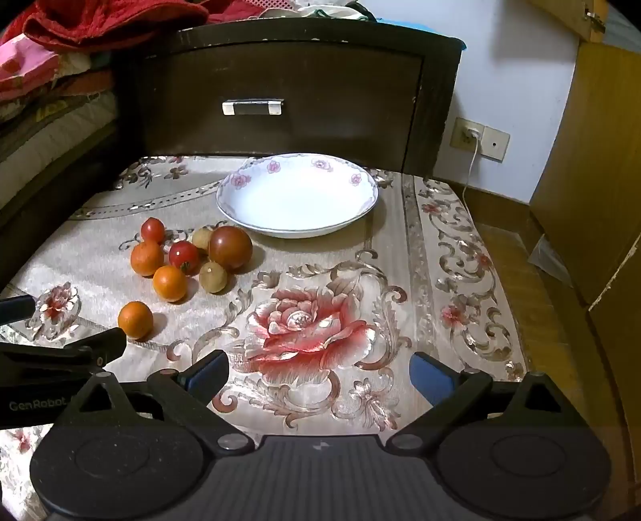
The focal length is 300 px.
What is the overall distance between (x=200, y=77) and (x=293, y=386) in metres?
0.432

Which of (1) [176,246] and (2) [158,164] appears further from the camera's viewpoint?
(2) [158,164]

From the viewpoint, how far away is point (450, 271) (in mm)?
274

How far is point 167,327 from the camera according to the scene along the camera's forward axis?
21.9 centimetres

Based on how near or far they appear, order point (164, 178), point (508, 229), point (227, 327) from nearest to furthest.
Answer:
point (227, 327), point (164, 178), point (508, 229)

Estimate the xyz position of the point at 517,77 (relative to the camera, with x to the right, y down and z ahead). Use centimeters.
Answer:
(51.4, -54.1, 51.4)

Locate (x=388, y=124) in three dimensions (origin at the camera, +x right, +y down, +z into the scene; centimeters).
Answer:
(9.0, -21.7, 36.0)

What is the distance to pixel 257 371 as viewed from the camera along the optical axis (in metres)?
0.198

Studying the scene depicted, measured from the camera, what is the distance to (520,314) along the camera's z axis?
59.0 centimetres

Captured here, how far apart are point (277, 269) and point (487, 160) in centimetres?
75.2

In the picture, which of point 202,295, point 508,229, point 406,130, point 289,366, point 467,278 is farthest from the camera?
point 508,229

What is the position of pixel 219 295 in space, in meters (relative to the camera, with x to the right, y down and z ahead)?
(-0.090, 0.011, 0.246)

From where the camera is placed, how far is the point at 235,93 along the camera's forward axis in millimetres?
353

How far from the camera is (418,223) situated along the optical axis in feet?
1.076

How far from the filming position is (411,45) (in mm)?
270

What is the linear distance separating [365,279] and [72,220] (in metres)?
0.418

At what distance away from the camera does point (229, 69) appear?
0.324 m

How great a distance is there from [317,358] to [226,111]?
0.361m

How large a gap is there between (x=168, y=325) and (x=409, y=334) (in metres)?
0.194

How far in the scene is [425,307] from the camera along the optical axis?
24.0 centimetres

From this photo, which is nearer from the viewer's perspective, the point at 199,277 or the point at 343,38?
the point at 199,277

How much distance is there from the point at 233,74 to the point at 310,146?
16.2 cm
